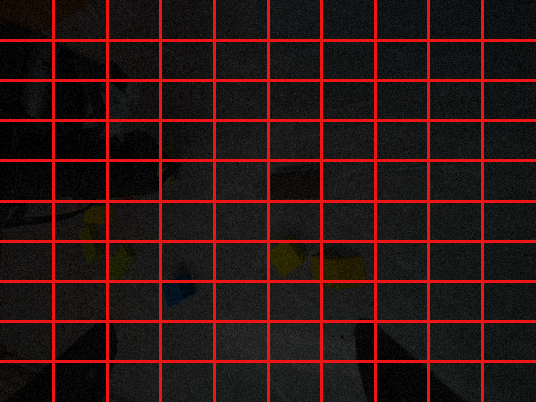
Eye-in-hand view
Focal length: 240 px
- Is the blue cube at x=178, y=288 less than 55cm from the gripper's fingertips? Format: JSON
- {"estimate": true}
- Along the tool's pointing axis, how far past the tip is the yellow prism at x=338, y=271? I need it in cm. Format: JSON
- {"estimate_cm": 12.8}
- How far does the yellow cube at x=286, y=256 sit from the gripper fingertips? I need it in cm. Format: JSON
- {"estimate_cm": 18.8}
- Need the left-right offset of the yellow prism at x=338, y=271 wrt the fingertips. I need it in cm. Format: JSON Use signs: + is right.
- {"right_cm": 11.1}
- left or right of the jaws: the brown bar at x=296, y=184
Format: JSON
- {"estimate": "right"}
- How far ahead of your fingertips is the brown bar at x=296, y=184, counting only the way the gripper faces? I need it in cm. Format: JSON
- {"estimate_cm": 20.0}
